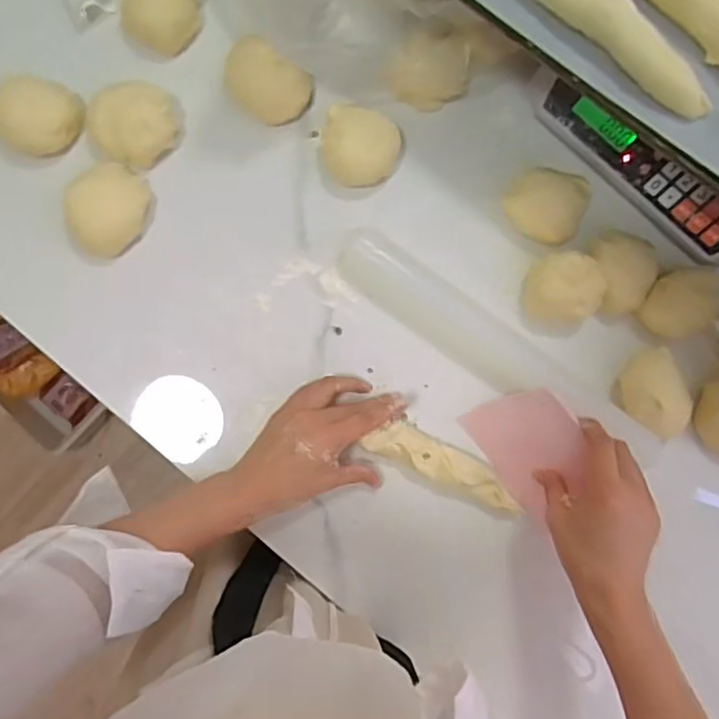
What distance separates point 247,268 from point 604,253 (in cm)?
31.1

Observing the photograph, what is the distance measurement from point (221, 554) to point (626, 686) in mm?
351

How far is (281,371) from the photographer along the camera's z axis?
1.817ft

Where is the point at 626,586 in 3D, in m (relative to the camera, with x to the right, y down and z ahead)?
(0.185, 0.157, 0.428)

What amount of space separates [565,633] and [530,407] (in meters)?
0.207

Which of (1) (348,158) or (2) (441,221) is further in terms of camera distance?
(2) (441,221)

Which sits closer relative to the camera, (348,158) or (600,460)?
(600,460)

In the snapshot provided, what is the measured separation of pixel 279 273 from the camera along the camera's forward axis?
0.549m

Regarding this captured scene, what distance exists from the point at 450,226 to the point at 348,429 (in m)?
0.233

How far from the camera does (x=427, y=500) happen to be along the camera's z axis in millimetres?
548

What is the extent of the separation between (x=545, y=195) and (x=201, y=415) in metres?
0.356

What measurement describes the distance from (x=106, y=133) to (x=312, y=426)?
11.65 inches

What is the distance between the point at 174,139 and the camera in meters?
0.528

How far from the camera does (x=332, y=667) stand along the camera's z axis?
32.2 cm

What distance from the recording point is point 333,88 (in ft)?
1.776

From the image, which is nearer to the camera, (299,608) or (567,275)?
(299,608)

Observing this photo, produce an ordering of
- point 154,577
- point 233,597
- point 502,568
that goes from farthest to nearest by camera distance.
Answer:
point 502,568, point 233,597, point 154,577

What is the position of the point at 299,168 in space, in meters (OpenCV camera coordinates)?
(-0.053, -0.171, 0.554)

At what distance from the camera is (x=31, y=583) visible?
13.32 inches

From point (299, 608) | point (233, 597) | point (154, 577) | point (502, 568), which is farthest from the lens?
point (502, 568)

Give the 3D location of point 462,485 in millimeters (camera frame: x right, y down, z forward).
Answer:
(86, 105, 519)

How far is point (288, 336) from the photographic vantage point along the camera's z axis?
55.4cm

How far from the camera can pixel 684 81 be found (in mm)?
439
